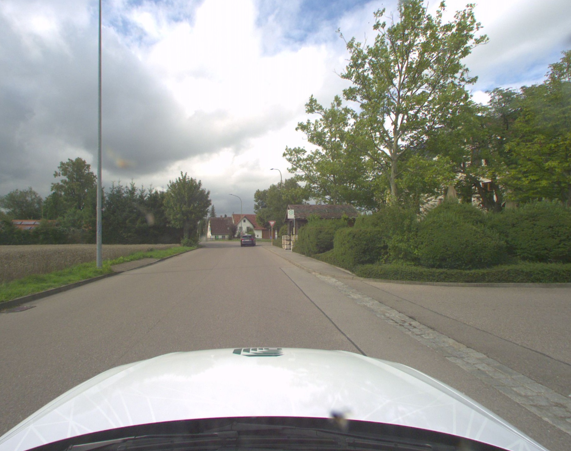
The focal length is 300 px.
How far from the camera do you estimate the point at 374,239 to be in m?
10.3

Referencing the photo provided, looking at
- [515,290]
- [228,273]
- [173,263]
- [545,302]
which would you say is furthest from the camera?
[173,263]

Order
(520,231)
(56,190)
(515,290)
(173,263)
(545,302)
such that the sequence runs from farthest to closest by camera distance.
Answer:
1. (56,190)
2. (173,263)
3. (520,231)
4. (515,290)
5. (545,302)

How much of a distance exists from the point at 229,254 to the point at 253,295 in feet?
57.7

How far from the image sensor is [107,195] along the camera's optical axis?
3832cm

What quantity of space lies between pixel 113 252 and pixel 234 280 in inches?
382

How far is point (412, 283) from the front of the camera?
30.1 feet

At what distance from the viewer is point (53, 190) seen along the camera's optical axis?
236 feet

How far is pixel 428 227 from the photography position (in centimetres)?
935

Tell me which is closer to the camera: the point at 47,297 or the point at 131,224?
the point at 47,297

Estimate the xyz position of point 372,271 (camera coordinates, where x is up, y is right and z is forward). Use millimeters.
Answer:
(-1436, 2658, 9735)

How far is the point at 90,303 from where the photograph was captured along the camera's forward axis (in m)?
6.68

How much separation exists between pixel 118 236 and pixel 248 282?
1388 inches

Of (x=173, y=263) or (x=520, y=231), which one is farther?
(x=173, y=263)

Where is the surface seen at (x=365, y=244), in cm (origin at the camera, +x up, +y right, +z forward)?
(-63, 257, 1036)

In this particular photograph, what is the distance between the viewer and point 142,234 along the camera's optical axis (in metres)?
38.9

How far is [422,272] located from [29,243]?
4471 cm

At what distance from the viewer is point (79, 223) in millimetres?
40759

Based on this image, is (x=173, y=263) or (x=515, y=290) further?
(x=173, y=263)

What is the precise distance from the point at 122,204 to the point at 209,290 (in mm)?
36497

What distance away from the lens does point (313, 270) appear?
12.0 metres

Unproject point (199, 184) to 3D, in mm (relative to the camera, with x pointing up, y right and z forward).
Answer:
(5552, -11854, 39950)

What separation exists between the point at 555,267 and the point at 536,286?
77cm
